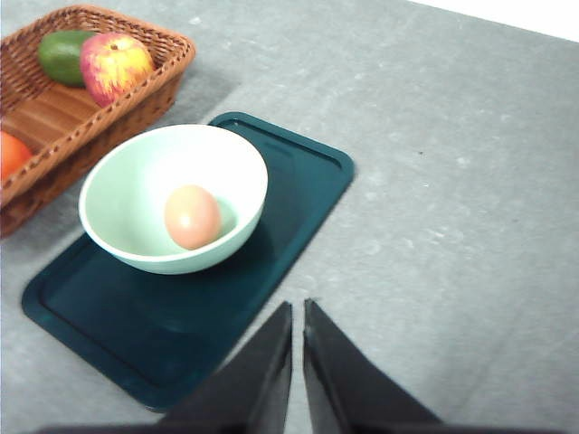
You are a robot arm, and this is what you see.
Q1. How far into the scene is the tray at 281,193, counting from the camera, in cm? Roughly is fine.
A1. 37 centimeters

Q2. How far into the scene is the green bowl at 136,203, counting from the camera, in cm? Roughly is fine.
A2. 33 centimeters

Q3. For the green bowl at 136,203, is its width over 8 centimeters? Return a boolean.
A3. true

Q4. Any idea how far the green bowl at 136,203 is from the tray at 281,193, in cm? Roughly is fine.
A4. 12 centimeters

